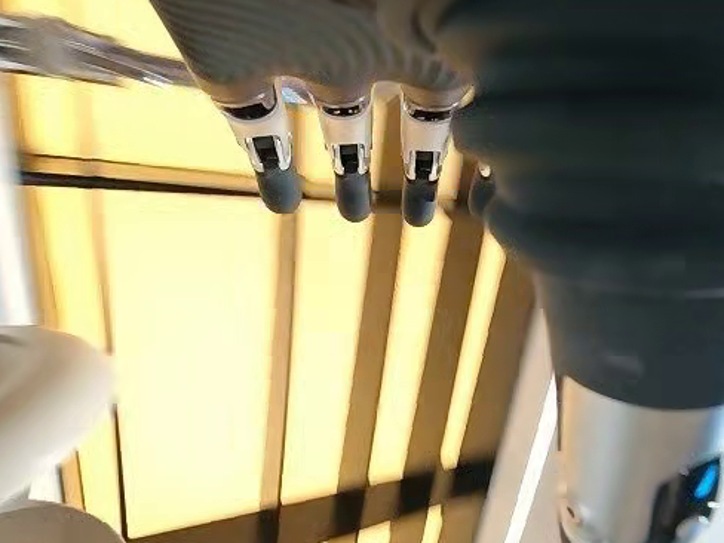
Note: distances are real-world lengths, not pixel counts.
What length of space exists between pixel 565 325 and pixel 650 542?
38mm

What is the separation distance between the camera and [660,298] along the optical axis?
5.3 centimetres

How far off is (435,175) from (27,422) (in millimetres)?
193

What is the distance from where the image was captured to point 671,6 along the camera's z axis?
0.143ft

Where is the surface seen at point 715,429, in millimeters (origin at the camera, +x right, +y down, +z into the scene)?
(47, 21, 58)

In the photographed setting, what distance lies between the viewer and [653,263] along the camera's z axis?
0.052m

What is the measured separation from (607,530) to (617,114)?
2.42 inches

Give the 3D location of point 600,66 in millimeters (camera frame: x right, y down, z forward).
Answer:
(24, -21, 49)

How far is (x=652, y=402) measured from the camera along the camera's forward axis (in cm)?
5.8

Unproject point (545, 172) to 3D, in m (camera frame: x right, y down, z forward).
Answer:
(0.022, -0.012, 0.057)

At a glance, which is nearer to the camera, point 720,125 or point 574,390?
point 720,125

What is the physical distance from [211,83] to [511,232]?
6.8cm

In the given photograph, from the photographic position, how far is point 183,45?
88mm

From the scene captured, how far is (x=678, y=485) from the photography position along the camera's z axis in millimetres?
62

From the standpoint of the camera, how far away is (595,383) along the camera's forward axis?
6.2cm

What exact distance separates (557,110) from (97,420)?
0.804ft

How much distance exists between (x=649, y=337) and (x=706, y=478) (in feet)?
0.086

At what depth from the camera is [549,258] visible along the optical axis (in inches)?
2.35

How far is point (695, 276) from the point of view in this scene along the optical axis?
0.050 meters
